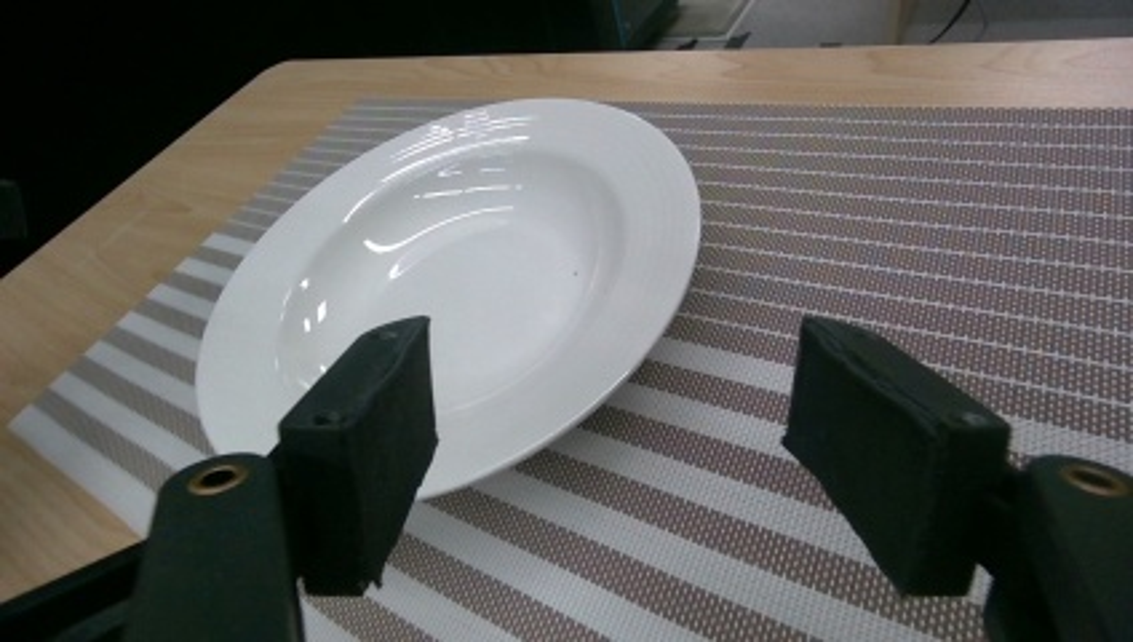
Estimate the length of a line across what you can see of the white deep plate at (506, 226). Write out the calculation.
Physical size ~ 19.7 cm
Edge pixels: (204, 426), (694, 180)
Apparent size = sqrt((694 - 204)**2 + (426 - 180)**2) = 548 px
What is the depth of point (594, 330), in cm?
18.9
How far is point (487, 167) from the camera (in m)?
0.278
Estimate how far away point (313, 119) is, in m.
0.440
